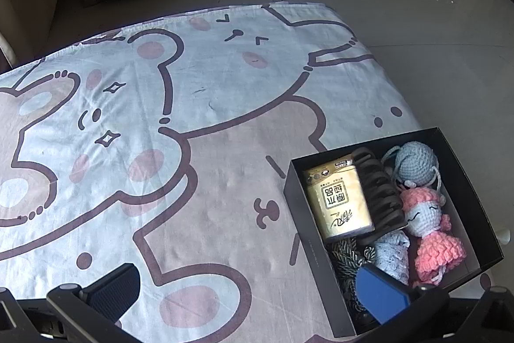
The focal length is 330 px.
**What's the range from the camera to the tan packet?
A. 207 millimeters
B. 97 millimeters
C. 303 millimeters
D. 142 millimeters**
C

**Please work out how wide the tan packet is.
A. 17 millimeters
B. 25 millimeters
C. 36 millimeters
D. 52 millimeters**
D

**Between the black box @ <472, 227> and the pink crochet doll @ <440, 251>, how far is it?
A. 76 millimeters
B. 37 millimeters**
A

**Kindly provide the distance between the bear-print cloth @ <147, 146> and the tan packet @ <335, 194>.
A. 160 millimeters
B. 245 millimeters**
B

**When you look at this photo, can you tell me which of the two, the bear-print cloth or the pink crochet doll, is positioned farther away from the camera that took it?
A. the bear-print cloth
B. the pink crochet doll**
A

